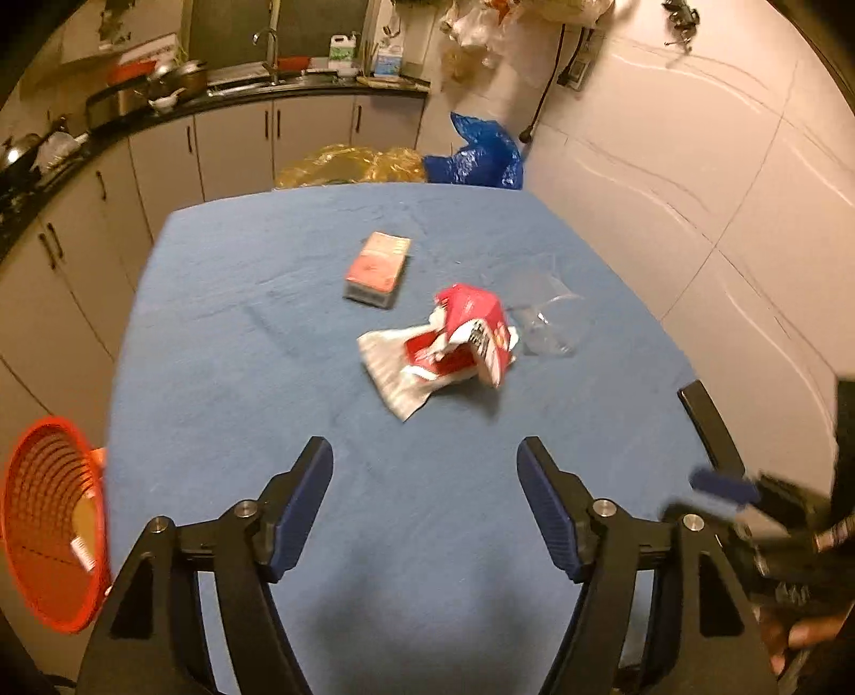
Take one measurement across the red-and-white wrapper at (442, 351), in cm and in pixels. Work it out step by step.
True size ≈ 12.0 cm
Edges: (377, 386), (505, 320)
Apparent size = √((505 - 377)² + (386 - 320)²) = 144 px
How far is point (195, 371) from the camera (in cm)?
23.5
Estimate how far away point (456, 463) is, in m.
0.237
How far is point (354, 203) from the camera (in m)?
0.455
